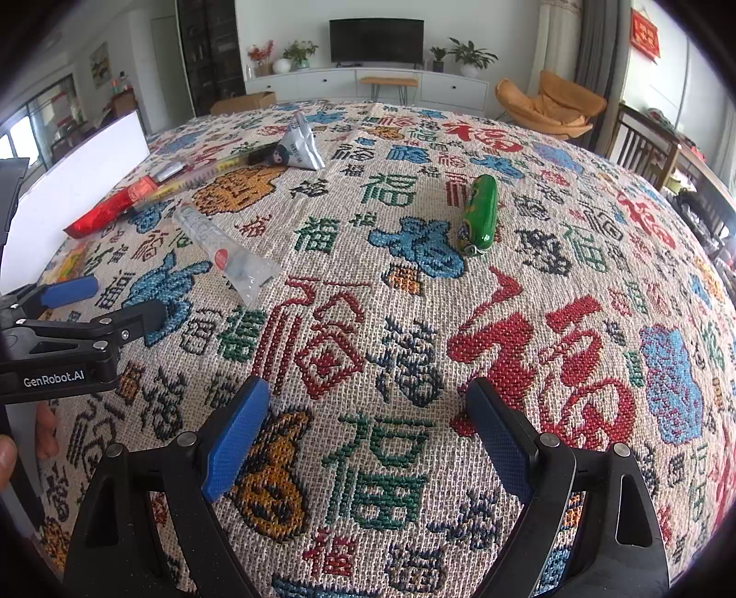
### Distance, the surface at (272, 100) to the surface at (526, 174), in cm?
About 278.4 cm apart.

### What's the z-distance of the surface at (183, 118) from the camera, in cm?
It's roughly 245.5 cm from the lens.

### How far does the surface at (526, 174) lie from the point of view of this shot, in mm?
251 mm.

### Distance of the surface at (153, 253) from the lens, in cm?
Roughly 18.0 cm.

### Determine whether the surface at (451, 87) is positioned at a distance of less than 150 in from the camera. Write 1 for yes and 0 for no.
1

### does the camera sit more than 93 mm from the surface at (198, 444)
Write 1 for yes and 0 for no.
0

